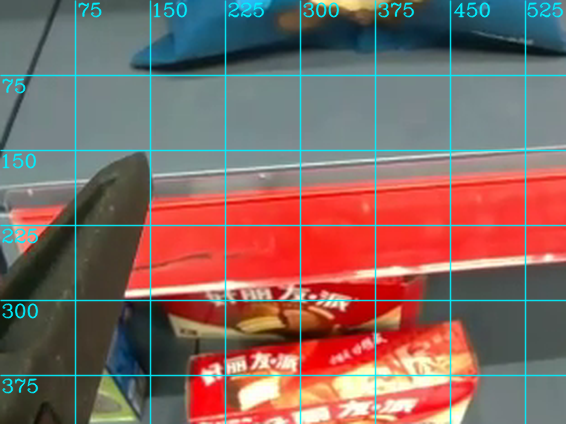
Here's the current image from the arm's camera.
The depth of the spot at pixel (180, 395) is 60 cm.
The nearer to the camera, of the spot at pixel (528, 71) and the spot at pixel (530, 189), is the spot at pixel (530, 189).
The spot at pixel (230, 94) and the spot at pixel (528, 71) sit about 13 cm from each other.
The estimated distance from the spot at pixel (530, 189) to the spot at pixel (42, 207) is 18 cm.
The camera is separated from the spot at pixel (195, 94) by 26 cm.
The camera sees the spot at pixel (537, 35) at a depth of 24 cm.
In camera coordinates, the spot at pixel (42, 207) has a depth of 23 cm.
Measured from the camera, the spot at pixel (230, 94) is 25 cm away.
